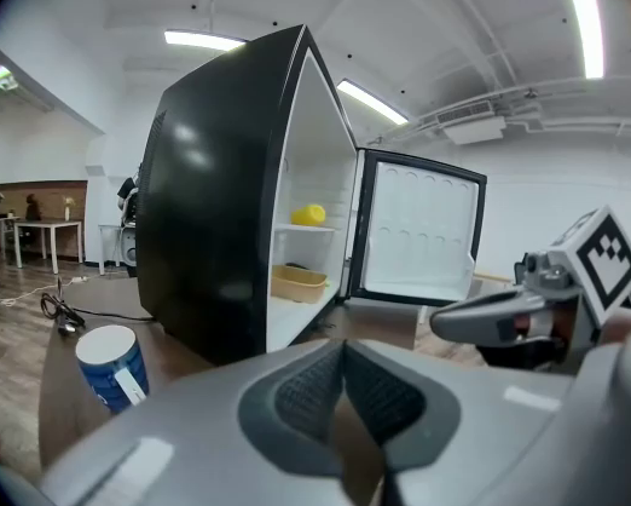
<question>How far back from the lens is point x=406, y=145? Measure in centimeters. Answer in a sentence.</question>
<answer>Point x=406, y=145 sits 389.6 centimeters from the camera.</answer>
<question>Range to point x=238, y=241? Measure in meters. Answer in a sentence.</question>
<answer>Point x=238, y=241 sits 0.189 meters from the camera.</answer>
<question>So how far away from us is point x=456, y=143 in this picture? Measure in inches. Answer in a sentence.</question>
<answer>Measured from the camera, point x=456, y=143 is 100.5 inches away.</answer>
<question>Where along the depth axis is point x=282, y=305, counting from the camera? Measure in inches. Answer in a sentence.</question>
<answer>The depth of point x=282, y=305 is 15.3 inches.</answer>
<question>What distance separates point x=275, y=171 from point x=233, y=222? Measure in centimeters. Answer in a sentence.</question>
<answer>Measured point to point, point x=275, y=171 and point x=233, y=222 are 6.9 centimeters apart.</answer>
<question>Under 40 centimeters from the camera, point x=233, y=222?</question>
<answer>Yes.</answer>
